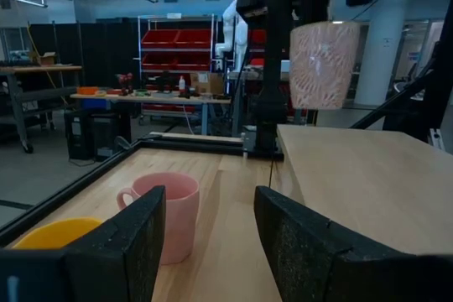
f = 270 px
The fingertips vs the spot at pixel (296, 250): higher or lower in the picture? higher
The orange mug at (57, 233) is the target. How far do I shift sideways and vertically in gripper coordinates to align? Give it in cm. left: 14 and down: 11
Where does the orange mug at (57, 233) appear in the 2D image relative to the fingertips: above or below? below
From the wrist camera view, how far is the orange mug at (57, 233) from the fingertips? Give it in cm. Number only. 22
